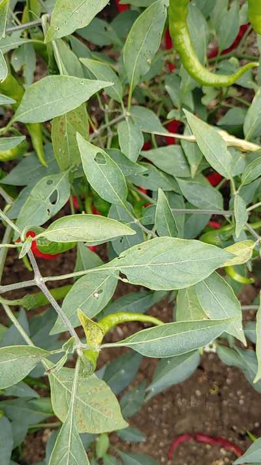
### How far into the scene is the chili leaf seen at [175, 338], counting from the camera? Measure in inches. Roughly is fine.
Estimated at 22 in.

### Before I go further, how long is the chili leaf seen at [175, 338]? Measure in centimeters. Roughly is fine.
Around 9 cm, longest side.

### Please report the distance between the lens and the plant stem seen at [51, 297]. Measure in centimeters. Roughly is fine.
It's roughly 56 cm from the lens.

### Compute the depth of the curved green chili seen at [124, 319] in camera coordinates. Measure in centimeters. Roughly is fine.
It's 71 cm away.

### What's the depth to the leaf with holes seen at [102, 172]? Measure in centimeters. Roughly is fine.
Roughly 58 cm.

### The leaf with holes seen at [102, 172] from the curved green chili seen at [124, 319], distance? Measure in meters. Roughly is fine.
I'd say 0.17 m.

